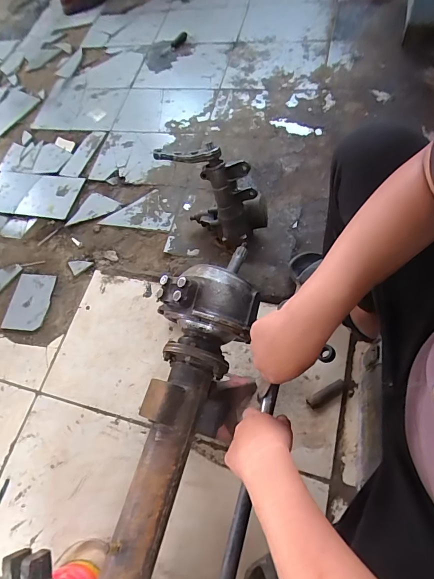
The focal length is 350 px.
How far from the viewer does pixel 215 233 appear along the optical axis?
1076mm

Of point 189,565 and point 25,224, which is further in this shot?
point 25,224

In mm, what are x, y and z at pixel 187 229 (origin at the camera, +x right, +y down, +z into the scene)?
(-94, -190, 1094)

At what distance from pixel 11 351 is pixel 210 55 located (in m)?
1.207

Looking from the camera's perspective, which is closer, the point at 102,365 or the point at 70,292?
the point at 102,365

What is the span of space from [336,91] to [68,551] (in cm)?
143.2

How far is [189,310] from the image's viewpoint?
59.3 centimetres

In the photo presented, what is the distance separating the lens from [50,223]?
122.0 cm

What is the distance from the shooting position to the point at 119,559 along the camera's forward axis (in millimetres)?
501

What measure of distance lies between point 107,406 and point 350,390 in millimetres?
633

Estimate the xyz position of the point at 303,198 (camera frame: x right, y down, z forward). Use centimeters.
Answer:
(26.9, -28.3, 107.9)

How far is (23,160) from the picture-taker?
1330 millimetres

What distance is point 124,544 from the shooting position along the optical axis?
1.664 feet

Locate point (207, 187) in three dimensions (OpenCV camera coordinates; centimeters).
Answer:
(-3.1, -33.9, 114.8)

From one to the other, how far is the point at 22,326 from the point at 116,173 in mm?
622

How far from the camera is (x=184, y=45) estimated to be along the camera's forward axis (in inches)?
50.09

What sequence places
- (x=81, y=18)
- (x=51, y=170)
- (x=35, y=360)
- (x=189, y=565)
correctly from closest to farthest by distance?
(x=189, y=565)
(x=35, y=360)
(x=51, y=170)
(x=81, y=18)

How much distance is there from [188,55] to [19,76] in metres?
0.770

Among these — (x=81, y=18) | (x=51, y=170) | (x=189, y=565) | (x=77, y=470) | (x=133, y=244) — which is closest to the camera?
(x=189, y=565)

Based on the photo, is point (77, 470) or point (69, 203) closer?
point (77, 470)

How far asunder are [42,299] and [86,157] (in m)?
0.580

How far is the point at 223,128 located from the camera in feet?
3.947

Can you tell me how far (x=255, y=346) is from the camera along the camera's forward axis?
1.554ft
